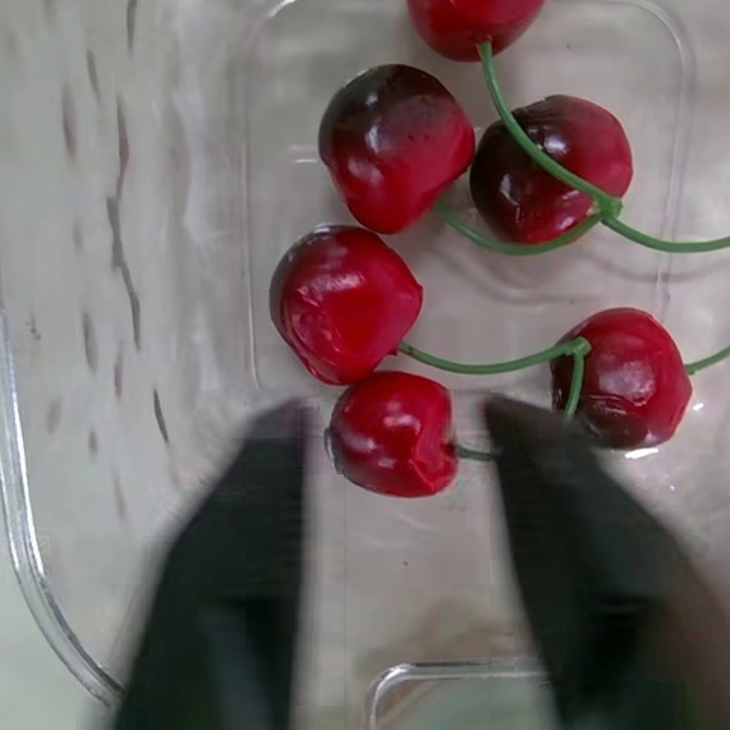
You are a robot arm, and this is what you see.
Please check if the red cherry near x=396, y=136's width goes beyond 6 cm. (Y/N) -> N
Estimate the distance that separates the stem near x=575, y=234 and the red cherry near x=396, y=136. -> Close to 4.4 cm.
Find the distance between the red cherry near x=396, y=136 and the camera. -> 10.9 cm from the camera.
